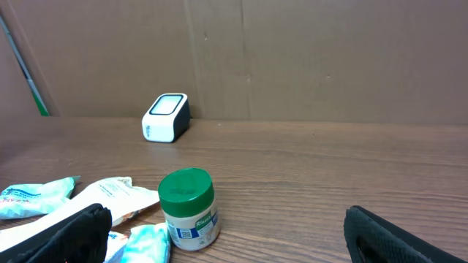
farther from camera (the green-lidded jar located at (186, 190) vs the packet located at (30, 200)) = packet
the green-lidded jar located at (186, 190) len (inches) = 3.9
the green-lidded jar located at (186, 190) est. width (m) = 0.060
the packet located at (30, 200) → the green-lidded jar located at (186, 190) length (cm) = 29.9
